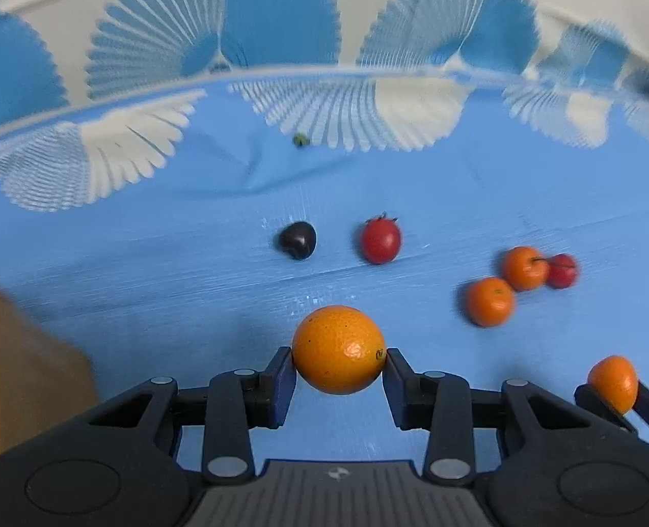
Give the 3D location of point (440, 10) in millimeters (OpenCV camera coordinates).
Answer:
(131, -294, 353)

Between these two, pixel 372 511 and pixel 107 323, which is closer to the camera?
pixel 372 511

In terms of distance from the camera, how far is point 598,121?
0.428m

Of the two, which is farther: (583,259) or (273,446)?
(583,259)

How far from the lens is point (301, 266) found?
0.274m

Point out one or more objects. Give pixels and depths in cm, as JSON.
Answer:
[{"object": "round orange citrus fruit", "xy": [337, 350], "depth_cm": 12.9}]

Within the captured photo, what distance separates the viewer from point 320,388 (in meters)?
0.133

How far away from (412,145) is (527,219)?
131 millimetres

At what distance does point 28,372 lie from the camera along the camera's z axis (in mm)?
189

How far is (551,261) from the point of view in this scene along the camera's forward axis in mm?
286

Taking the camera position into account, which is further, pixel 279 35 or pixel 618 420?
pixel 279 35

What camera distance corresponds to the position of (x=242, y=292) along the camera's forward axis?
260mm

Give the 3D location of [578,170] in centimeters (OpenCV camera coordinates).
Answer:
(30.3, -11.3, 36.9)

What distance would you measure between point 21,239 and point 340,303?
286 mm

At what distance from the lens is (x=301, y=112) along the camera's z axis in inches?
13.48

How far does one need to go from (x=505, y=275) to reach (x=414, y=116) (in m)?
0.187

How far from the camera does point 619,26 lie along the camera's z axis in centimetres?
39.5

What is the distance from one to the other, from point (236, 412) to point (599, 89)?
2.400ft
